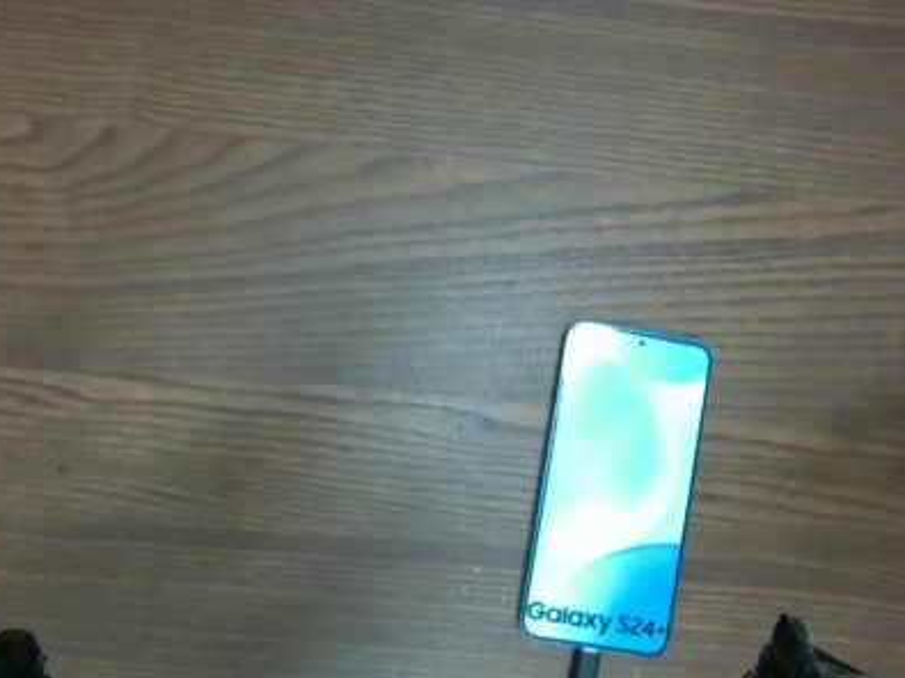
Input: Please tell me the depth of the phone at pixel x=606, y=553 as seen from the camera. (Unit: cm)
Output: 36.8 centimetres
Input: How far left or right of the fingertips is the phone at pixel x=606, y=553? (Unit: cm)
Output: right by 9.6 centimetres
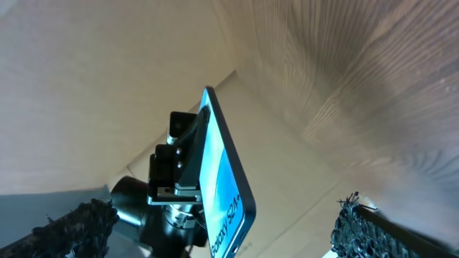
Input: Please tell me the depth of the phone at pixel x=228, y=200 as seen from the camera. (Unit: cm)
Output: 14.5 centimetres
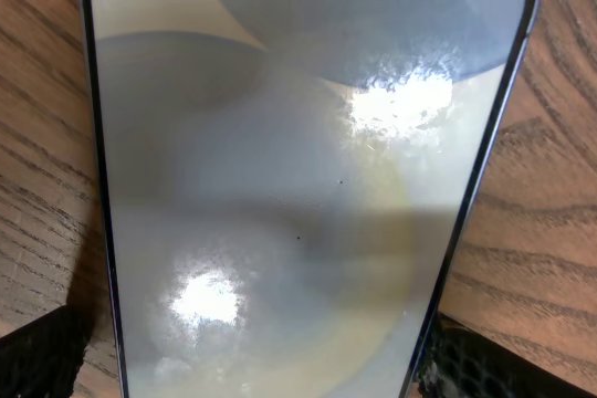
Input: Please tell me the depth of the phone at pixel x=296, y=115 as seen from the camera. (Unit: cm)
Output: 7.4 centimetres
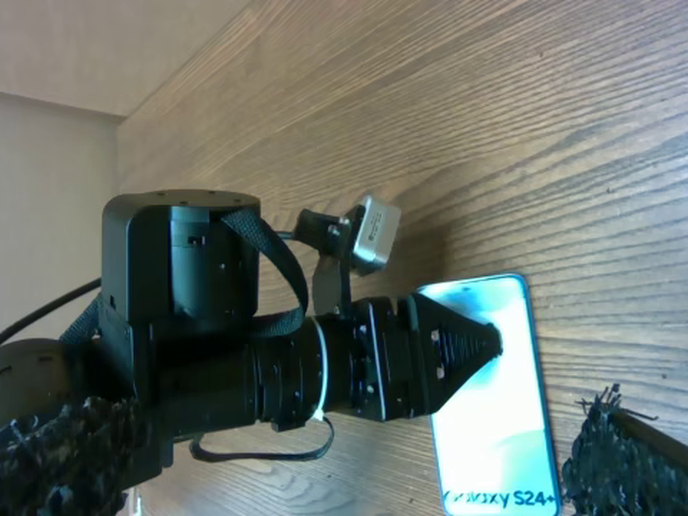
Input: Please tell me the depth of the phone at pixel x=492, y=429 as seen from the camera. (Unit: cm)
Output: 32.4 centimetres
